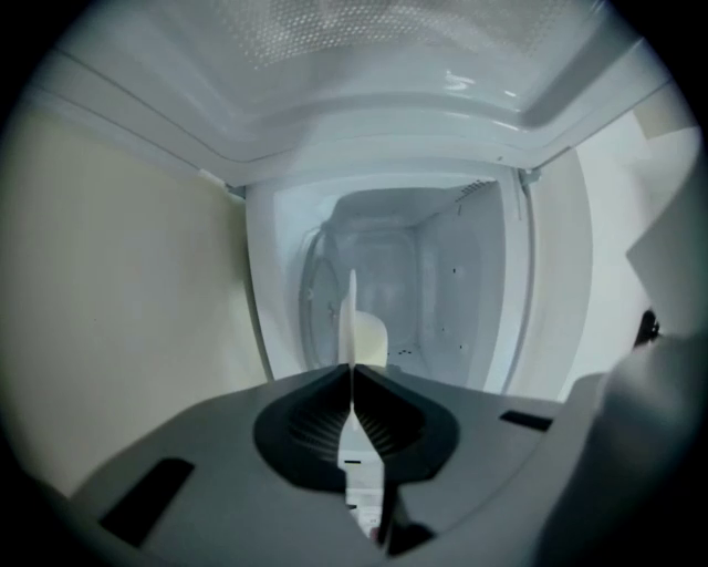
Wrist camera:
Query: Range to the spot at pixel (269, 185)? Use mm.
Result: Roughly 107 millimeters.
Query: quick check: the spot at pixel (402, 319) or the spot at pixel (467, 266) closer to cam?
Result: The spot at pixel (467, 266) is the nearer one.
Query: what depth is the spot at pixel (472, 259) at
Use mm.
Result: About 152 millimeters.
